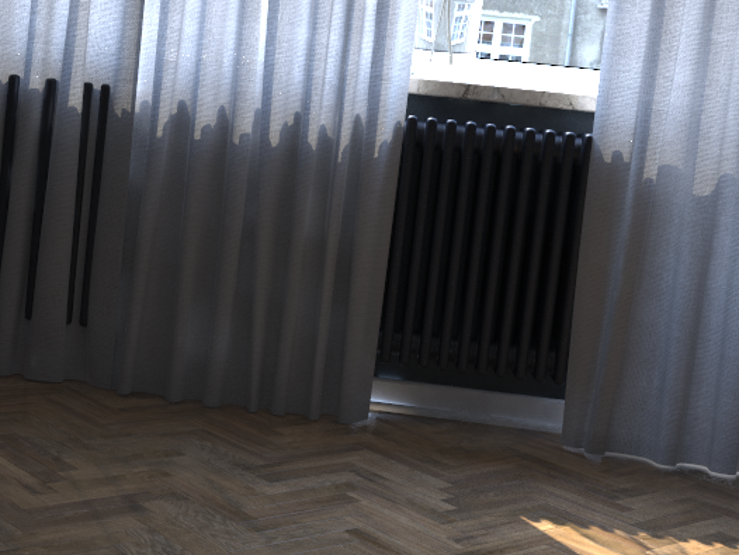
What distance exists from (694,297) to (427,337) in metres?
0.61

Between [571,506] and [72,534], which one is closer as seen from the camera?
[72,534]

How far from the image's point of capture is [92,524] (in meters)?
2.12

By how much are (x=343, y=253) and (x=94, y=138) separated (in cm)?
67

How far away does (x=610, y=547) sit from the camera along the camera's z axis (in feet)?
7.76

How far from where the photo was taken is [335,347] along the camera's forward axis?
9.93 ft

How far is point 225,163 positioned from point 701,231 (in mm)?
1106

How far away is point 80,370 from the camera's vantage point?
307 cm

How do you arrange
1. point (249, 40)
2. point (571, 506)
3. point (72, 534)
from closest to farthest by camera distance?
point (72, 534) → point (571, 506) → point (249, 40)

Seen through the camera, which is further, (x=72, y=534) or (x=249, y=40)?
(x=249, y=40)

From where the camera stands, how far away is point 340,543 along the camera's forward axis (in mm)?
2194

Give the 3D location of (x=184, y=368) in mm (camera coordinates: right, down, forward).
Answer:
(-445, 220, 2990)

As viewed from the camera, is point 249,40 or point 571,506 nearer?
point 571,506

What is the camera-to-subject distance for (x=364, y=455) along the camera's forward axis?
2750mm

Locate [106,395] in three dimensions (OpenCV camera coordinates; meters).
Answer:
(-0.63, 0.29, 2.98)

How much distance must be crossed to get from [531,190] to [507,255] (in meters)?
0.17

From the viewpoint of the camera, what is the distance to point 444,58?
305 cm

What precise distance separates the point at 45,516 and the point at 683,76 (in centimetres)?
173

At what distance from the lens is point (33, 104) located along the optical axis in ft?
9.62

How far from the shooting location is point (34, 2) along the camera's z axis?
2900mm

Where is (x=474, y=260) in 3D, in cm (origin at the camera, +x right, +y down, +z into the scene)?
(25, -4, 299)

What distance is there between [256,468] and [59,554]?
0.64 metres

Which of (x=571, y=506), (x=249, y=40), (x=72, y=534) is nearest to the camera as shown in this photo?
(x=72, y=534)
